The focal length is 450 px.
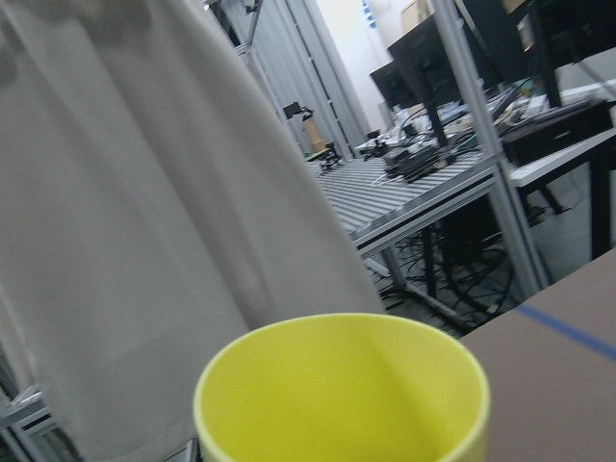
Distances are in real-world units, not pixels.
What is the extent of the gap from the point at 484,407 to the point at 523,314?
0.436 m

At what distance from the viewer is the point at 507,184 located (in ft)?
3.362

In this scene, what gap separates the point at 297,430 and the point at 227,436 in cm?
3.1

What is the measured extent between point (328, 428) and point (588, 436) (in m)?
0.263

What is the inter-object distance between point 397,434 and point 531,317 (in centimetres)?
38.9

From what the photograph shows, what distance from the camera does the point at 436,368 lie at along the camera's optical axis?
0.141 m

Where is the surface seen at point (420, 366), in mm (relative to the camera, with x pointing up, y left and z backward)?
(-44, -37, -147)

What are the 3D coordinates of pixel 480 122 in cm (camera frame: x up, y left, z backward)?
(24.4, -38.3, -98.9)

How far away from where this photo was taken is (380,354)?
0.155m

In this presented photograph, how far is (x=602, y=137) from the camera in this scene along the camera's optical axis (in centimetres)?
111.0

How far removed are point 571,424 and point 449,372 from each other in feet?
0.889

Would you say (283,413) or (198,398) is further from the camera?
(283,413)

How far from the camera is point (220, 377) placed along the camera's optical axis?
138mm

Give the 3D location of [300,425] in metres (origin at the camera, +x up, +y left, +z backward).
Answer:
(-0.068, 0.003, -0.157)

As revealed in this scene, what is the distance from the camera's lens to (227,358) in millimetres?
142

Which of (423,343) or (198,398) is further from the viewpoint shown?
(423,343)

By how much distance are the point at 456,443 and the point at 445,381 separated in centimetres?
1.8

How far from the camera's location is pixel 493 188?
1.010 m

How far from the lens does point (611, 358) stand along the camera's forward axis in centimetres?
37.9

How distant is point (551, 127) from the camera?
1128 mm
